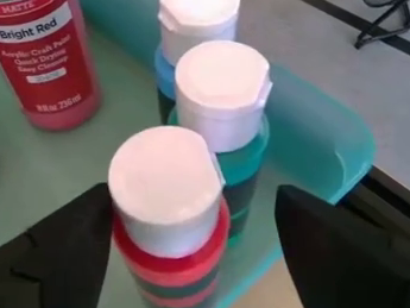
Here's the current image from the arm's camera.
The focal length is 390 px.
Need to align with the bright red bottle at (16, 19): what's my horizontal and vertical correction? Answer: 2.8 inches to the left; 1.8 inches up
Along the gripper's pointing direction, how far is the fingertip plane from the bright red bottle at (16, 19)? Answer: ~2.8 inches
